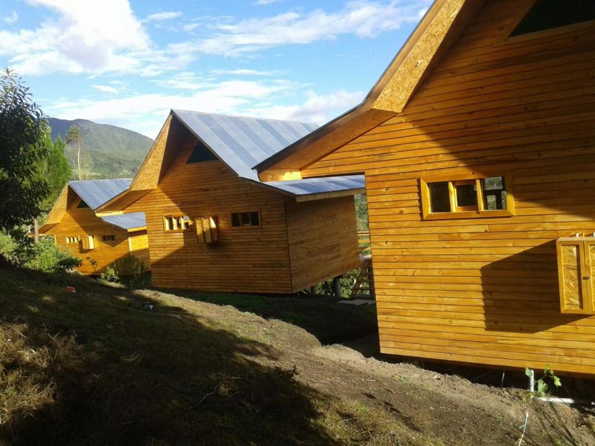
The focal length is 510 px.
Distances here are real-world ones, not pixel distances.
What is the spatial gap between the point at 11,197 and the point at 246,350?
7.25 metres

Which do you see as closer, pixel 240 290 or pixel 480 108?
pixel 480 108

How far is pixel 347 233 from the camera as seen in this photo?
66.7ft

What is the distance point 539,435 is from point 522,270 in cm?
229

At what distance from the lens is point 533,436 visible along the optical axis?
6.48 meters

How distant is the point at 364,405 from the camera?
19.9ft

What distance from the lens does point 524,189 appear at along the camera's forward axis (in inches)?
292

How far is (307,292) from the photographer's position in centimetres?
2017

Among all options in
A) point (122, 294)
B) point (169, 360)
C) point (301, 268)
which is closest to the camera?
point (169, 360)

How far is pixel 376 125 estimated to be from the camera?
856cm

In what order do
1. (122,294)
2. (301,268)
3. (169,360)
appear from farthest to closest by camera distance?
(301,268)
(122,294)
(169,360)

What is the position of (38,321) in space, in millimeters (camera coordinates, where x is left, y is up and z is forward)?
(3363, -1280, 6566)

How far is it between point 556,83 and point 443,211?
2.44 meters

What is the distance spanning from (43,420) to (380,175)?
6.10 metres

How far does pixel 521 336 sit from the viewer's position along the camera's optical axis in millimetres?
7598

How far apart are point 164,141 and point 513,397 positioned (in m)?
13.5

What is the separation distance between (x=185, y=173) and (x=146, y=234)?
1197 cm

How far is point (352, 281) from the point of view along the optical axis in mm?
23062

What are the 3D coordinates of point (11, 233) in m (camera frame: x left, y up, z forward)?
(7.36, -0.26, 12.99)

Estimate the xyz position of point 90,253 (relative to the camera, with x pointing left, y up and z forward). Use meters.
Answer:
(11.69, -1.73, 28.59)

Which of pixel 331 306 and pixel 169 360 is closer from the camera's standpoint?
pixel 169 360

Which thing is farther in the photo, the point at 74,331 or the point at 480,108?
the point at 480,108

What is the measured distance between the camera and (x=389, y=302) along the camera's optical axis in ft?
28.8
